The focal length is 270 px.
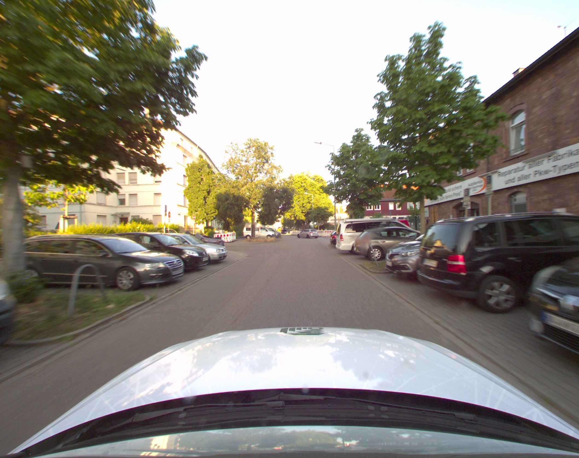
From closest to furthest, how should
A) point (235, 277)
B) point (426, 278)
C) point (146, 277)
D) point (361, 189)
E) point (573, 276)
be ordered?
1. point (573, 276)
2. point (426, 278)
3. point (146, 277)
4. point (235, 277)
5. point (361, 189)

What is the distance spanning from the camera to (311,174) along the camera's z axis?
74.6 m

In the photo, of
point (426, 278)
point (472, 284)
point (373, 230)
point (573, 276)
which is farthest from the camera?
point (373, 230)

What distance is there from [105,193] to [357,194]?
19973 mm

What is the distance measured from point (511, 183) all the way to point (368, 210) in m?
34.0

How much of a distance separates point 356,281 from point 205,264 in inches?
234

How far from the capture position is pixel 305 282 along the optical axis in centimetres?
745

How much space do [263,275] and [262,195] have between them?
22701 millimetres

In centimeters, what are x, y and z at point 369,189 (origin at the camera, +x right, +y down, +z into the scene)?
(650, -314, 2135)

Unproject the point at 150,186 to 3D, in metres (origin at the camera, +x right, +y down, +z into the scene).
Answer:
(-19.35, -5.89, 37.81)

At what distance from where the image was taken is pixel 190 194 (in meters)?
34.7

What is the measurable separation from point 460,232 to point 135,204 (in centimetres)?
4171

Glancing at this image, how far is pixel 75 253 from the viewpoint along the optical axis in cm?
731

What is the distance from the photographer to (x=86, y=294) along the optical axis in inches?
247

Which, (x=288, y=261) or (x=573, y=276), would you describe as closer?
(x=573, y=276)

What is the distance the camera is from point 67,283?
731 centimetres

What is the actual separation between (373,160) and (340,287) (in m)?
4.99

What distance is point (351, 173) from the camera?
19716 mm

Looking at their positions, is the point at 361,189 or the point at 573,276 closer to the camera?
the point at 573,276

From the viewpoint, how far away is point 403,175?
9597 millimetres

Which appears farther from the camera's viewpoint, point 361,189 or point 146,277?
point 361,189

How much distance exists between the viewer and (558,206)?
10.1m

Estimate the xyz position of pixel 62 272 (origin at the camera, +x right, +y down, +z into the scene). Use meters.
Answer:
(-6.08, 1.14, 7.35)
